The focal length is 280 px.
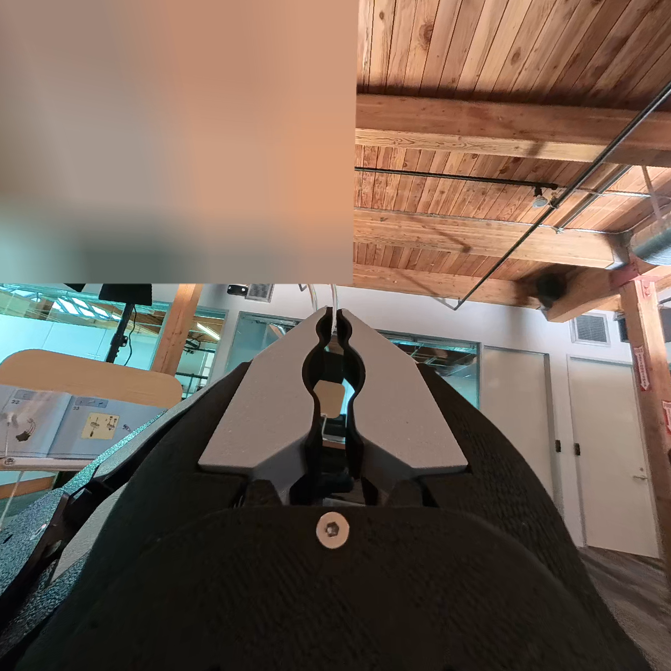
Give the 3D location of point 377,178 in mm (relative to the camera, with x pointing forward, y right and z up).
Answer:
(2928, 434, 1630)

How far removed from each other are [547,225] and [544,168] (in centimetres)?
86.3

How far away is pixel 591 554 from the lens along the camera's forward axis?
10.494ft

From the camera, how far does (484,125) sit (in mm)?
2032

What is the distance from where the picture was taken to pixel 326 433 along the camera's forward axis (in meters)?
2.789

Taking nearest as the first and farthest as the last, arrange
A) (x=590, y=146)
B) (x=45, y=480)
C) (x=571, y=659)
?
(x=571, y=659) < (x=45, y=480) < (x=590, y=146)

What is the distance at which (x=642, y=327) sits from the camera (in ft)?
9.277

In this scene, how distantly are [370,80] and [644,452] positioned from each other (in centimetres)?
543.3

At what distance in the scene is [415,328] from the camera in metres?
4.292

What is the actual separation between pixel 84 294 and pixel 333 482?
5525 millimetres

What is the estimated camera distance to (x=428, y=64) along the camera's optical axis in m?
1.955

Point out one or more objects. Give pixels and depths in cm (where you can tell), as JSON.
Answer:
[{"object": "door", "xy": [603, 454], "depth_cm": 373.0}, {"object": "thin clear rod", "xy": [334, 303]}, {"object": "open instruction booklet", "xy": [54, 425], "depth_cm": 57.2}]

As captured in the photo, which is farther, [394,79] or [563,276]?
[563,276]

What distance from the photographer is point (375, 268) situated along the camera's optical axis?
14.760 feet

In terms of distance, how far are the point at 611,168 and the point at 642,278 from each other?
1273 mm

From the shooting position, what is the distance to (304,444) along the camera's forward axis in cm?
7.0

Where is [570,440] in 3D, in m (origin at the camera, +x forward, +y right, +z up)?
(3.745, 3.122, -1.397)

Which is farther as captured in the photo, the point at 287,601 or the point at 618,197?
the point at 618,197
